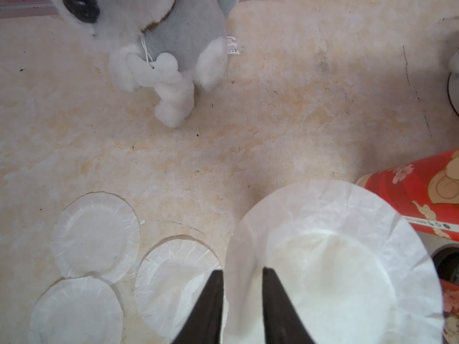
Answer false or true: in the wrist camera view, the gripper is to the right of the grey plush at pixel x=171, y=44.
True

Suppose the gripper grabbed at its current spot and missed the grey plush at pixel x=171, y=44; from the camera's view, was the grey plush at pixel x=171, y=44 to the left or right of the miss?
Left

